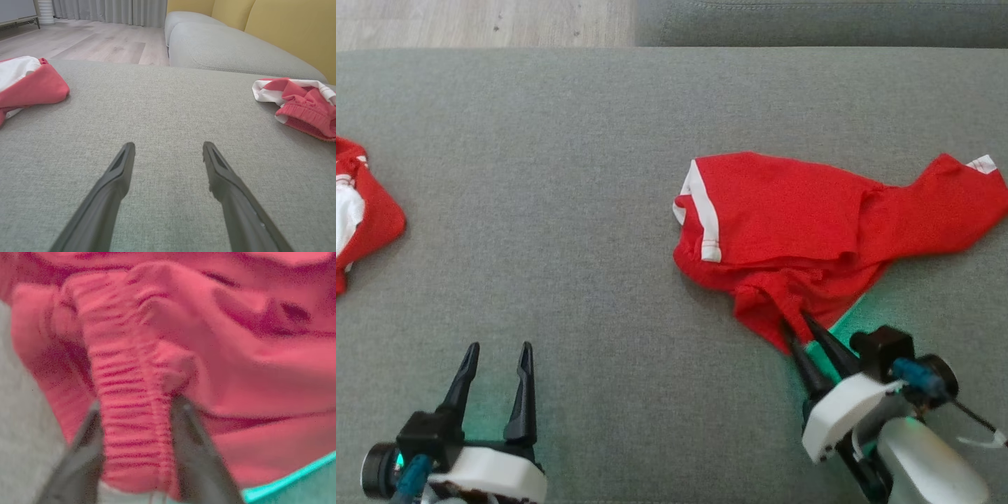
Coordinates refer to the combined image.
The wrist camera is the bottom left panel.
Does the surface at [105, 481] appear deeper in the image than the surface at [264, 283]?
no
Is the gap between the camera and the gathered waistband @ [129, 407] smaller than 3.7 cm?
no
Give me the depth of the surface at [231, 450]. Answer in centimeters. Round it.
9 cm
